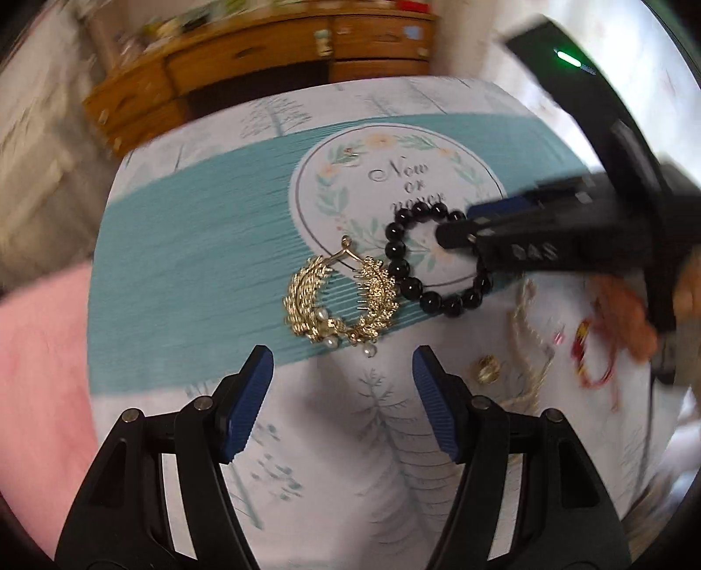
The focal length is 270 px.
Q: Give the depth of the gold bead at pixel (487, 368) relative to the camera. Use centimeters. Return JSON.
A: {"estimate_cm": 15.2}
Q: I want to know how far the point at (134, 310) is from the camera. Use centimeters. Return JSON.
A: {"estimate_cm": 17.6}
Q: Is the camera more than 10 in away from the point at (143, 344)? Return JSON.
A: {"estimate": false}
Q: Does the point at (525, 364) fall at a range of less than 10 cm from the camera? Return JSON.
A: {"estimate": false}
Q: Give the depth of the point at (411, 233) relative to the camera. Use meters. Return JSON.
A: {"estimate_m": 0.202}
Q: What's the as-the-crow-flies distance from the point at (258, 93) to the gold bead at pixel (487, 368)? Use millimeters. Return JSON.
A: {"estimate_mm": 915}
